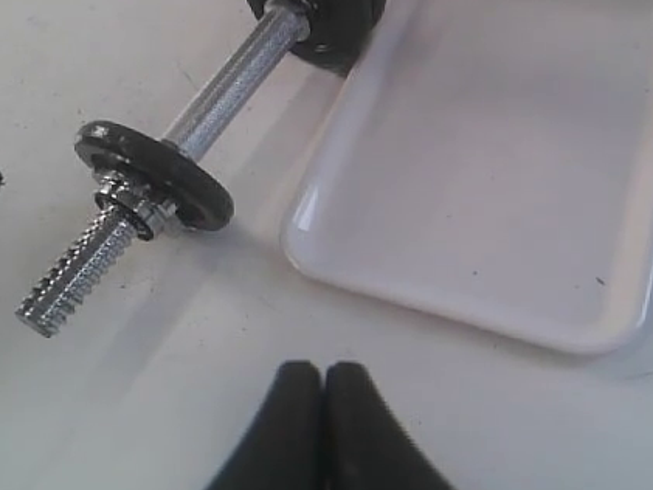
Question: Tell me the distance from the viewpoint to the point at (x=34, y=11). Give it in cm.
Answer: about 59.6 centimetres

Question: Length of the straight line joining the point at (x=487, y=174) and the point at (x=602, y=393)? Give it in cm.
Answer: about 14.7 centimetres

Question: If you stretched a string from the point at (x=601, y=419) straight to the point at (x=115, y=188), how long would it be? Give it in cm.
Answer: about 27.4 centimetres

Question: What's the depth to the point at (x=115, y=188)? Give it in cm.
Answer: about 40.4 centimetres

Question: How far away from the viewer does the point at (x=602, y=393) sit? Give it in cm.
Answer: about 39.4 centimetres

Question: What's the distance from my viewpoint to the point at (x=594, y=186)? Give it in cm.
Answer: about 46.2 centimetres

